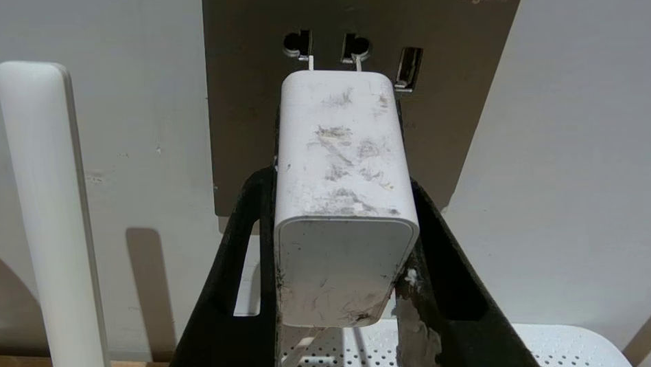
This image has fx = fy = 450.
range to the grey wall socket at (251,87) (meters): 0.132
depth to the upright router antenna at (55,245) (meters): 0.096
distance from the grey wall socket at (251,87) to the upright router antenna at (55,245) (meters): 0.068
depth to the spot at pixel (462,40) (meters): 0.129
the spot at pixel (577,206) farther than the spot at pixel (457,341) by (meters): 0.109
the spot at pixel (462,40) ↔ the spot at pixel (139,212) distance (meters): 0.129
